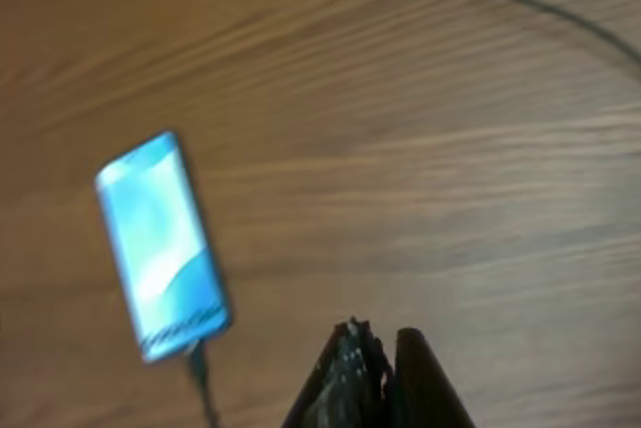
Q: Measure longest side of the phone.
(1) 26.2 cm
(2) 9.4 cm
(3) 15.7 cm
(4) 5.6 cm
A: 3
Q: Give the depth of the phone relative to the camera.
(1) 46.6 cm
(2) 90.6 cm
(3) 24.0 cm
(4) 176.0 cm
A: 1
